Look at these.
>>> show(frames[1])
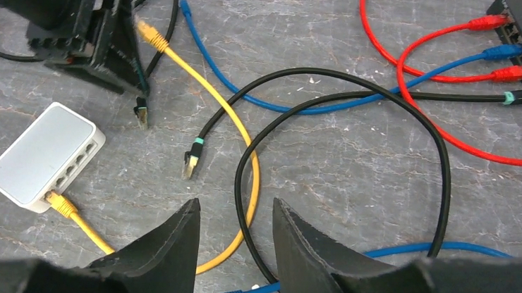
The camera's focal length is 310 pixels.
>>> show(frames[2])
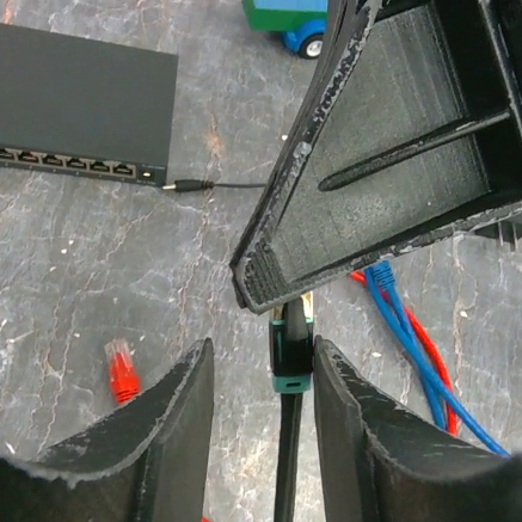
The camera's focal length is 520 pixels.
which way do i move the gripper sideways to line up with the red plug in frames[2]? Left
